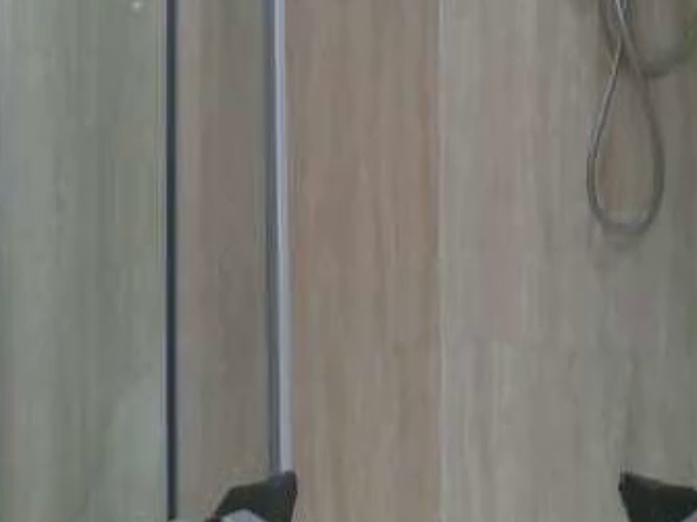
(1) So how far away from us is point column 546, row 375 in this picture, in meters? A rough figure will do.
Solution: 1.17 meters
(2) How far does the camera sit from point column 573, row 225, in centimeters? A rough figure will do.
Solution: 114 centimeters
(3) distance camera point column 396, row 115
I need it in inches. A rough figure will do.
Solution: 50 inches
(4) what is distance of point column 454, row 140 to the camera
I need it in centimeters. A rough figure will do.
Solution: 133 centimeters
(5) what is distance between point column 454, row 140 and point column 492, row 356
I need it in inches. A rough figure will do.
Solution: 13 inches
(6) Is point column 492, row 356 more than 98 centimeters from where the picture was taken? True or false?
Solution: true
